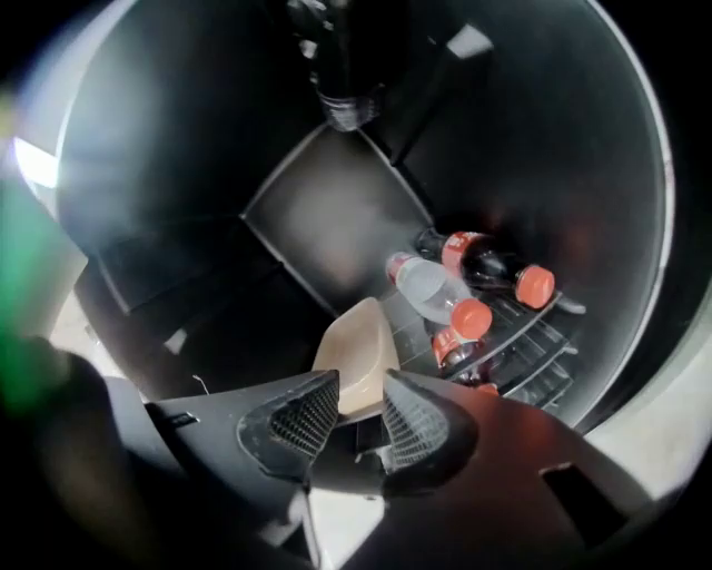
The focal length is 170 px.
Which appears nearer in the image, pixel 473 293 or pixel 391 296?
pixel 473 293

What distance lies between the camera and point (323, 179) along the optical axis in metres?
0.304

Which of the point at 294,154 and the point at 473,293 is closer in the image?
the point at 473,293

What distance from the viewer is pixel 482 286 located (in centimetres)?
16.3

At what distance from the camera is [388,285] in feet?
1.246

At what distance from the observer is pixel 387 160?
0.939ft

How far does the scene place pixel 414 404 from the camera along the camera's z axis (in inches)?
2.96

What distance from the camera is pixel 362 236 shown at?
0.343 metres

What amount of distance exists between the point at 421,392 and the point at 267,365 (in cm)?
21.1

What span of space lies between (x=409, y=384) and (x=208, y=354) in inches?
8.24

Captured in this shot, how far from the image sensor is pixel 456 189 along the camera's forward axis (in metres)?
0.186

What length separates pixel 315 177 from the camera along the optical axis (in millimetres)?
303

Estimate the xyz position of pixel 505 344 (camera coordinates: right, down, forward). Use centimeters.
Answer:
(13.8, 5.5, 12.5)

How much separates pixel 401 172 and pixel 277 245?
0.999 feet

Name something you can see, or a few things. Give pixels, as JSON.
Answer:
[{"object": "beige container", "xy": [357, 347]}]

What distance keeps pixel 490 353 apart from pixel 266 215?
0.444 m

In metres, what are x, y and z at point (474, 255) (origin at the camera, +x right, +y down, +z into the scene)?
(0.134, -0.035, 0.172)
